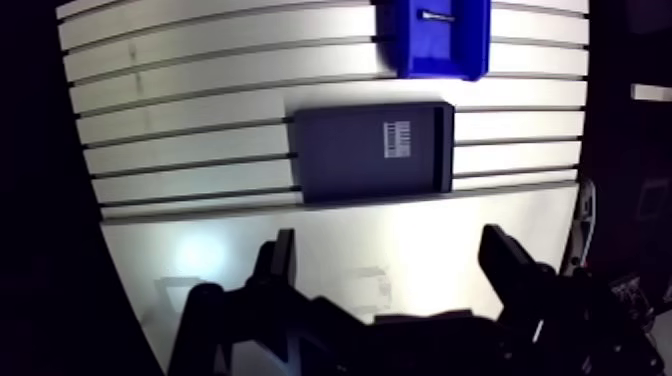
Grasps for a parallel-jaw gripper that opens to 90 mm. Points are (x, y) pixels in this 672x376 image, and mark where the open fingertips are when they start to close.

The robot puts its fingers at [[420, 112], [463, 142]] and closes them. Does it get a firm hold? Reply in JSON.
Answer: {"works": true}

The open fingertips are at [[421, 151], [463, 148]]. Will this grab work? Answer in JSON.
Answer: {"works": true}

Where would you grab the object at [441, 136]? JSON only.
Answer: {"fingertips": [[428, 150], [456, 149]]}

